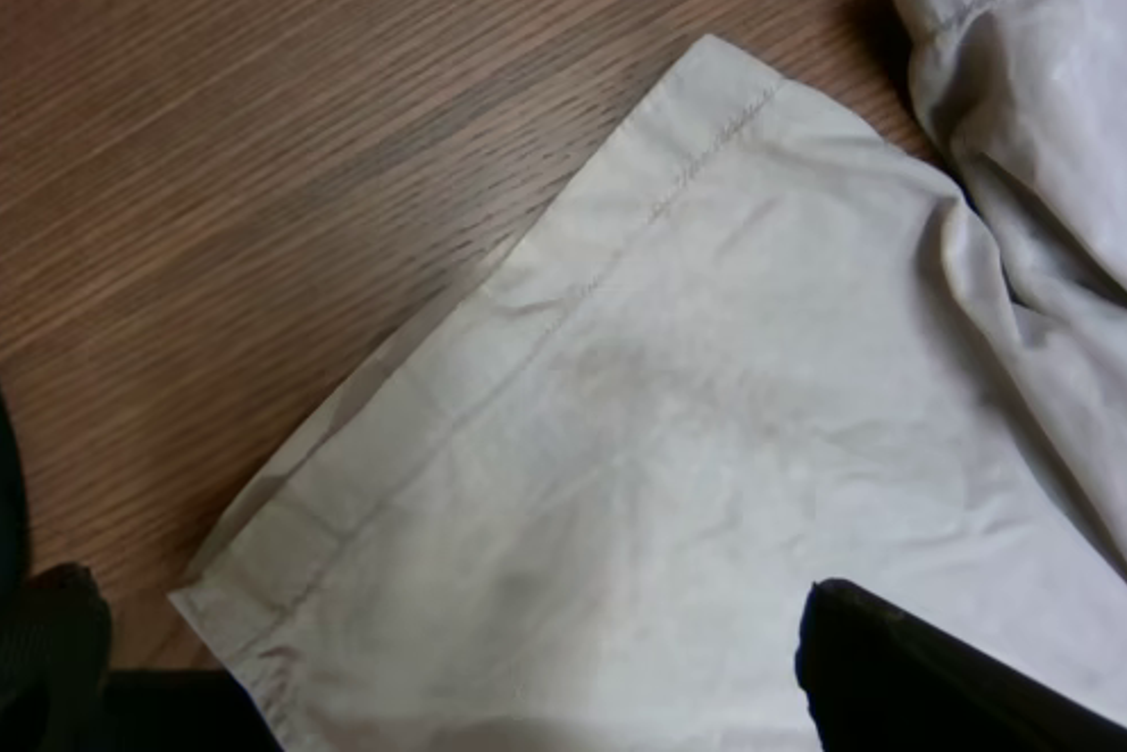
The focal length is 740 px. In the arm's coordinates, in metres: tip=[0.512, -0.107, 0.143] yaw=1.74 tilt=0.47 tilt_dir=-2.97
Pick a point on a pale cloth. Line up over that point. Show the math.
Pale cloth: pixel (703, 421)
Where the gripper would land: (453, 452)
Error right in the image ≈ 0.082 m
Error up in the image ≈ 0.010 m
Image right, in the arm's axes = (cos(yaw), sin(yaw)) = (cos(1.74), sin(1.74)) = (-0.168, 0.986)
Image up, in the arm's axes = (-sin(yaw), cos(yaw)) = (-0.986, -0.168)
Move = error right · image right + error up · image up = 0.082 · (-0.168, 0.986) + 0.010 · (-0.986, -0.168) = (-0.024, 0.079) m
Goal = tip + move = (0.512, -0.107) + (-0.024, 0.079) = (0.488, -0.028) m
Length of the move = √((-0.024)² + 0.079²) = 0.083 m
Lined up already (within 0.02 m)? 0.083 ≥ 0.02, so no
